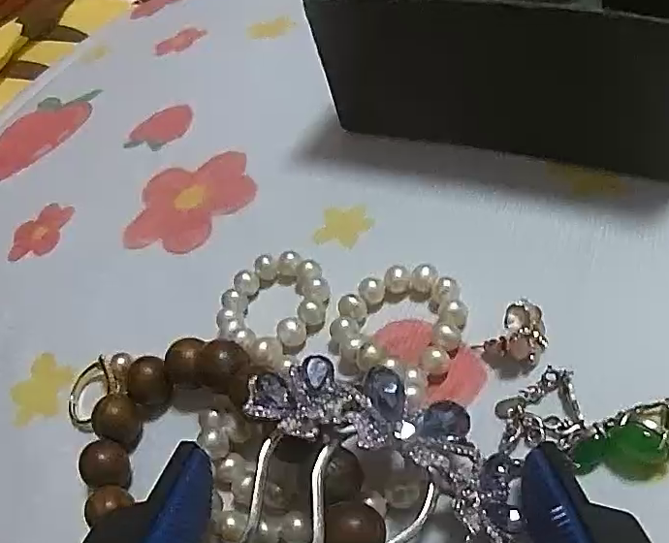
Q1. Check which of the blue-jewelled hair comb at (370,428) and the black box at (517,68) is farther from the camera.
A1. It would be the black box.

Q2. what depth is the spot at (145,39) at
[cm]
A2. The spot at (145,39) sits about 36.8 cm away.

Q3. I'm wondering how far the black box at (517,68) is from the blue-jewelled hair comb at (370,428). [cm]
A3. Looks like 11.5 cm.

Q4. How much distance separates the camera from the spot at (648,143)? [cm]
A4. About 16.1 cm.

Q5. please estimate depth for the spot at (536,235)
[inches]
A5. I'd estimate 6.6 in.

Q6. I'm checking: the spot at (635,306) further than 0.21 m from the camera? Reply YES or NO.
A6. NO.

